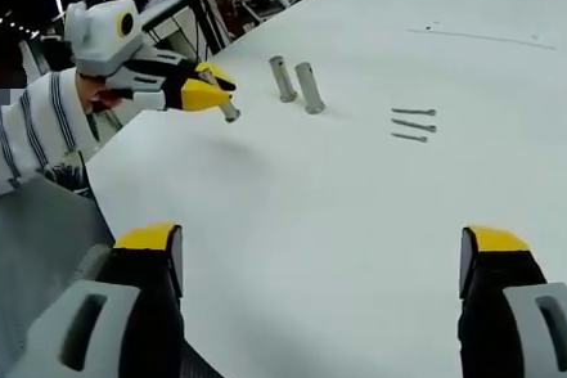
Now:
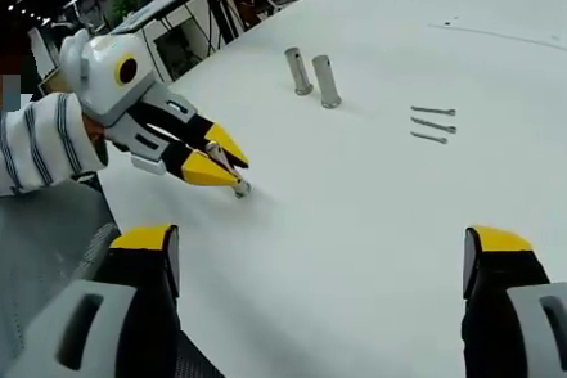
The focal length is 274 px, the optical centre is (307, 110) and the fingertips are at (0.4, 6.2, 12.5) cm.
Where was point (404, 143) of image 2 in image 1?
[386, 145]
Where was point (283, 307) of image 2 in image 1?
[276, 308]
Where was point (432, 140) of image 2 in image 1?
[412, 140]
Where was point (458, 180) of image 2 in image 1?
[440, 178]
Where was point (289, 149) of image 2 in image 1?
[277, 155]
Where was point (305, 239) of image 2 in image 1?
[294, 241]
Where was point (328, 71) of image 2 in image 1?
[311, 78]
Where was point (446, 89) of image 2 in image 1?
[428, 92]
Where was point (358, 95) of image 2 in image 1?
[341, 100]
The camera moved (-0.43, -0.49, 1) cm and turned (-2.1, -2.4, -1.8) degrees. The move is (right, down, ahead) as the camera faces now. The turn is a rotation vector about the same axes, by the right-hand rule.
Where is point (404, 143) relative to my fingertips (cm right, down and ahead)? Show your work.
In image 1: (386, 145)
Lens distortion: small
Corrected for the turn = (386, 145) rotated by (2.1, 2.4, 1.8) degrees = (397, 138)
Disparity in x = 397 − 404 = -7 px, too small to triangulate
Depth ≈ 26.4 cm
Right of the camera ≈ 9.8 cm
Down from the camera ≈ 3.3 cm
Offset = (right, down, depth) − fingertips = (9.8, 3.3, 26.4) − (0.4, 6.2, 12.5) = (9.4, -2.9, 13.9) cm
Between the fingers? no
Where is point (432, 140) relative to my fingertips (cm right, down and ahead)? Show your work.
In image 1: (412, 140)
Lens distortion: small
Corrected for the turn = (412, 140) rotated by (2.1, 2.4, 1.8) degrees = (424, 134)
Disparity in x = 424 − 432 = -8 px, too small to triangulate
Depth ≈ 25.5 cm
Right of the camera ≈ 12.6 cm
Down from the camera ≈ 3.1 cm
Offset = (right, down, depth) − fingertips = (12.6, 3.1, 25.5) − (0.4, 6.2, 12.5) = (12.2, -3.1, 13.0) cm
Between the fingers? no
